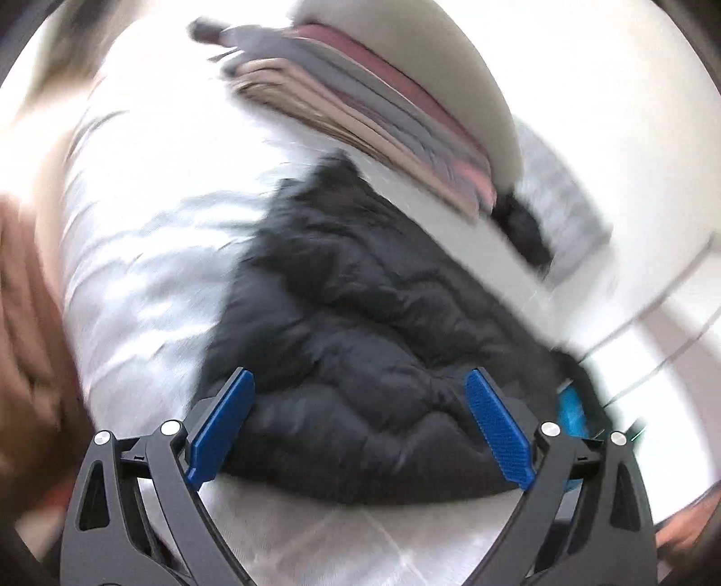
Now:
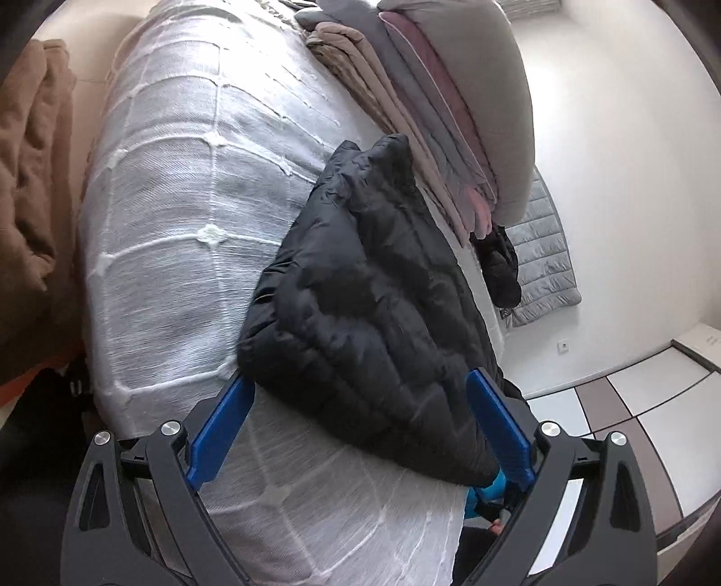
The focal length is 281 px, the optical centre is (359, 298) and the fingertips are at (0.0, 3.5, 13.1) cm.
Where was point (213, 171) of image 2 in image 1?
[135, 287]
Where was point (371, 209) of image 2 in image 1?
[299, 257]
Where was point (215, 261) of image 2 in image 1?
[156, 371]
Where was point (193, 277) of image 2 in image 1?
[140, 393]
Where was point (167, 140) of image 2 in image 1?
[94, 273]
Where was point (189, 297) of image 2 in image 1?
[139, 406]
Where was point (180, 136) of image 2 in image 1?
[101, 266]
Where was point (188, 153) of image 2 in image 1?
[111, 280]
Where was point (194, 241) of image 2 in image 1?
[133, 361]
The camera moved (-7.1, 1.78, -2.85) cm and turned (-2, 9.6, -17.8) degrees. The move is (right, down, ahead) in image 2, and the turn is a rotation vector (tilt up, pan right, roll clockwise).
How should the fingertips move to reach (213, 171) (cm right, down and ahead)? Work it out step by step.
In image 1: (135, 287)
Lens distortion: too large to triangulate
Depth: about 14.9 cm
Right of the camera: about -9.4 cm
Down from the camera: about -8.1 cm
Offset = (right, down, depth) - fingertips = (-9.4, -8.1, 14.9) - (0.0, 3.5, 13.1) = (-9.4, -11.6, 1.8) cm
Between the fingers? no
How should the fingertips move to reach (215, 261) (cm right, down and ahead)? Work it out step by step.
In image 1: (156, 371)
Lens distortion: too large to triangulate
Depth: about 13.8 cm
Right of the camera: about -7.9 cm
Down from the camera: about -2.0 cm
Offset = (right, down, depth) - fingertips = (-7.9, -2.0, 13.8) - (0.0, 3.5, 13.1) = (-7.9, -5.5, 0.7) cm
Between the fingers? no
